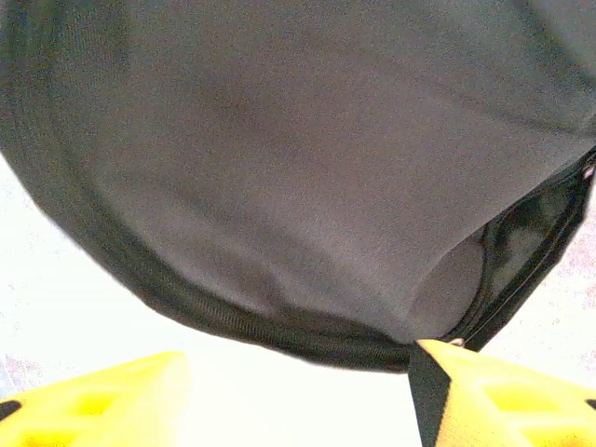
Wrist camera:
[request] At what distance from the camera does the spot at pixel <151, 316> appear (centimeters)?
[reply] 25.9 cm
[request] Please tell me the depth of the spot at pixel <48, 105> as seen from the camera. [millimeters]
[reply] 191 mm
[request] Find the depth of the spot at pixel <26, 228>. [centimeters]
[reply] 21.9 cm
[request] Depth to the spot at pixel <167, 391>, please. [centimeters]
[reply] 7.9 cm
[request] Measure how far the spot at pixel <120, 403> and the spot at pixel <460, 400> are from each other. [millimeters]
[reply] 61 mm
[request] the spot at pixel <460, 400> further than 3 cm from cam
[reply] yes
